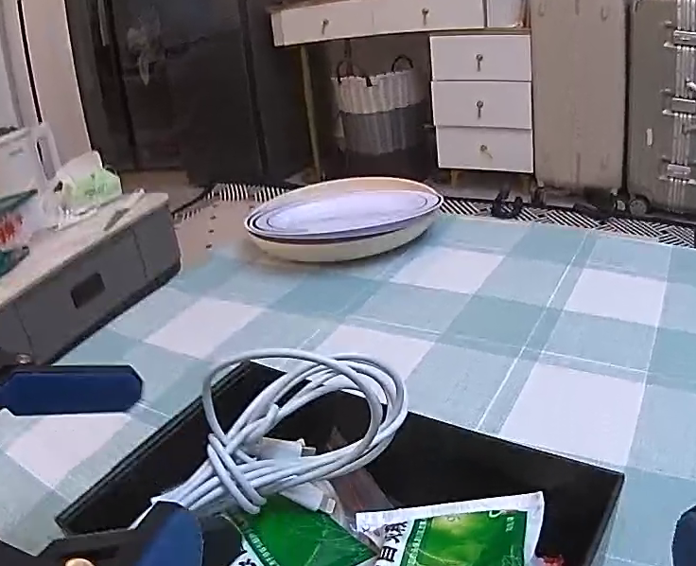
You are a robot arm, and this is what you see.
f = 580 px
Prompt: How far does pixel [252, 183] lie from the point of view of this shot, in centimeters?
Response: 243.8 centimeters

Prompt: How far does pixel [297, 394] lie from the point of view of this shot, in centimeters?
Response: 21.2 centimeters

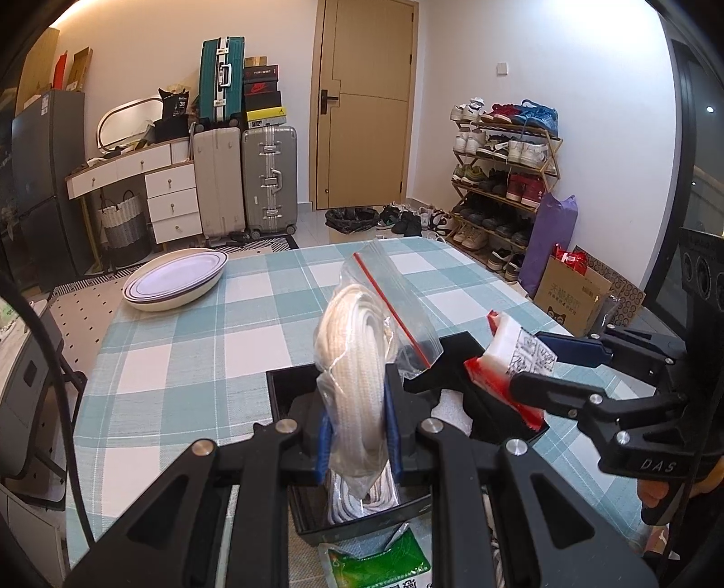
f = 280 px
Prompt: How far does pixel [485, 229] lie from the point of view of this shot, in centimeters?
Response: 150.9 centimeters

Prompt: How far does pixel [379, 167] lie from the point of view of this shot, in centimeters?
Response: 231.2 centimeters

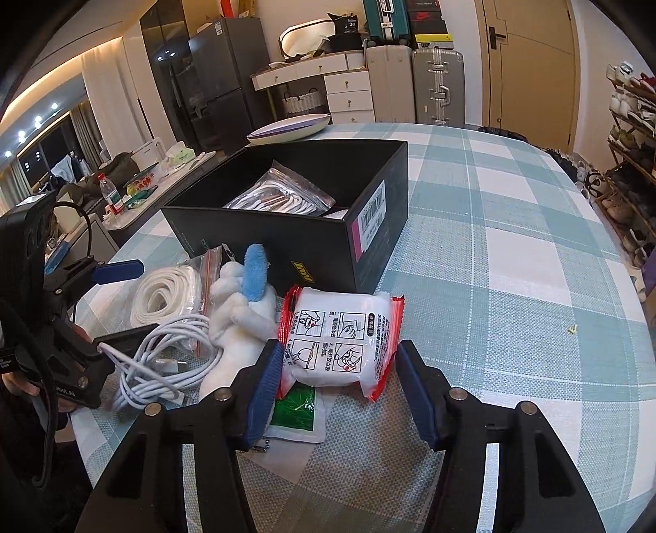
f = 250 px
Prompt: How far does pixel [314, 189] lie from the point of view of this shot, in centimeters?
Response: 23.5 centimeters

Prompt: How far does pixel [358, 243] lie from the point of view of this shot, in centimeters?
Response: 12.0 centimeters

